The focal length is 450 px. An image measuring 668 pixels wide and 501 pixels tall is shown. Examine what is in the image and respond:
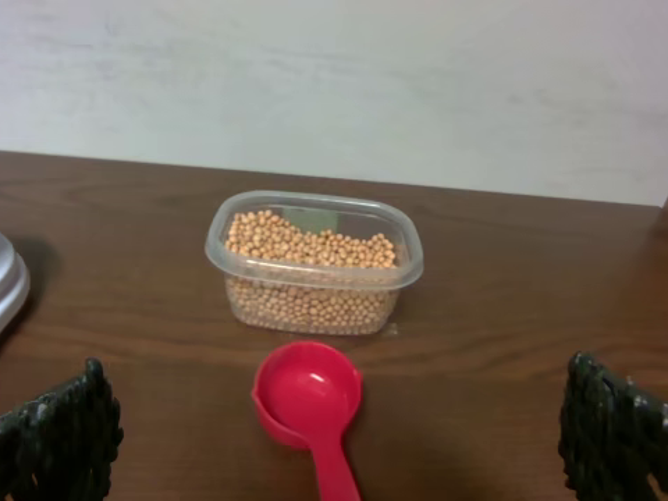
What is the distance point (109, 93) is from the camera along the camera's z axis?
548 millimetres

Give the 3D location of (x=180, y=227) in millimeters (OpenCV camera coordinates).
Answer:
(-160, -24, 468)

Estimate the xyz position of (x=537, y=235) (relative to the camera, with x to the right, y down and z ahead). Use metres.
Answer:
(0.244, -0.018, 0.540)

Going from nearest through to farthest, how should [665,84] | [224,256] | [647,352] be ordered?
[224,256], [647,352], [665,84]

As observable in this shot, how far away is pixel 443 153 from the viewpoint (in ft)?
2.036

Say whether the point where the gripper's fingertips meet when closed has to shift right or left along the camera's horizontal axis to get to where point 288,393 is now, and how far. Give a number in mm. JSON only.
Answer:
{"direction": "left", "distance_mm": 28}

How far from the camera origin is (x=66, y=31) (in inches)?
20.01

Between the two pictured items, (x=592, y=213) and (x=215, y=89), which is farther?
(x=592, y=213)

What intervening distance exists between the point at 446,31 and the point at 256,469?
51.4cm

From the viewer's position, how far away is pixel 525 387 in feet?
1.071

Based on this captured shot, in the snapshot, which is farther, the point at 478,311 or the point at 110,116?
the point at 110,116

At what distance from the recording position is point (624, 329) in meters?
0.398

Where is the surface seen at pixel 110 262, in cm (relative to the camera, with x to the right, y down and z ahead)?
(-20.2, 1.1, 40.7)

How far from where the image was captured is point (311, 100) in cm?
57.1

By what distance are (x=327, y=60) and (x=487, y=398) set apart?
423 mm

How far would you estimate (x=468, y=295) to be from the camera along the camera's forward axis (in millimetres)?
418

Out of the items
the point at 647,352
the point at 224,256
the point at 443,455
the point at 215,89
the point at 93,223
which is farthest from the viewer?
the point at 215,89

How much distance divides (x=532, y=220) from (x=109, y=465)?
0.572 meters

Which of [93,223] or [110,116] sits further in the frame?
[110,116]

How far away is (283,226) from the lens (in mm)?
382

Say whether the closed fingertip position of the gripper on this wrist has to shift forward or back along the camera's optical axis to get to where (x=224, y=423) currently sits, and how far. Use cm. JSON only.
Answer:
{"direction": "forward", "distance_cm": 18.1}

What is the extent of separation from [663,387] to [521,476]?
0.523ft

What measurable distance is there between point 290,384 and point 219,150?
39.6 cm

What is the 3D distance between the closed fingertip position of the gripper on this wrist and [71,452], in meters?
0.049

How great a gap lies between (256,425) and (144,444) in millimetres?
65

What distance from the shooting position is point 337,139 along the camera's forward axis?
0.601 meters

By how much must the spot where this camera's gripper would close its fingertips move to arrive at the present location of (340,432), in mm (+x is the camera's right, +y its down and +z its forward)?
(4, 66, 154)
